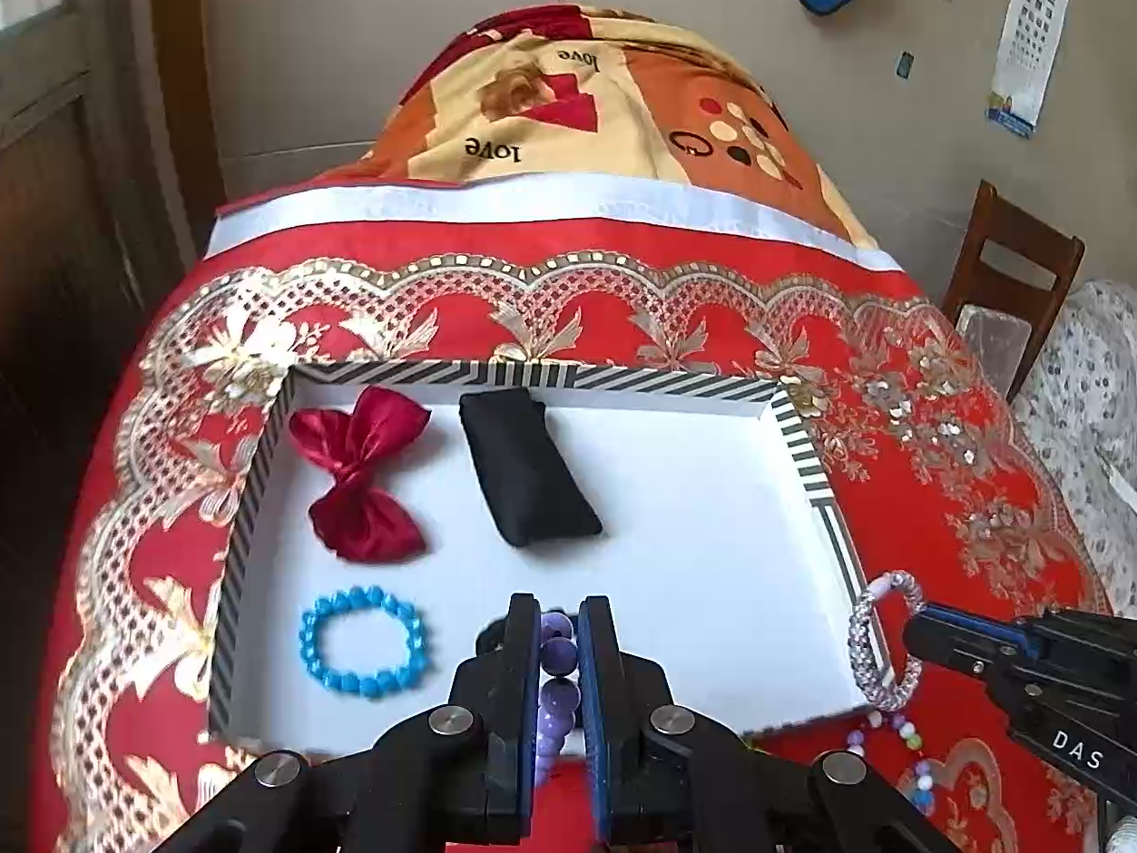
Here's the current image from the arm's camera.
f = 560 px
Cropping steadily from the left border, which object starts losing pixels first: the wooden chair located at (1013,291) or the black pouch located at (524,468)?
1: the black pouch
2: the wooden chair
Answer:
1
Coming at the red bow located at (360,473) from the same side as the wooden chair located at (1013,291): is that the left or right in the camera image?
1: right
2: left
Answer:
1
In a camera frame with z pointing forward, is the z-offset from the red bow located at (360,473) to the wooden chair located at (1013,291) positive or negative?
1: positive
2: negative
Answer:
1
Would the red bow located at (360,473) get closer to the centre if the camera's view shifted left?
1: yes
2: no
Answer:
1
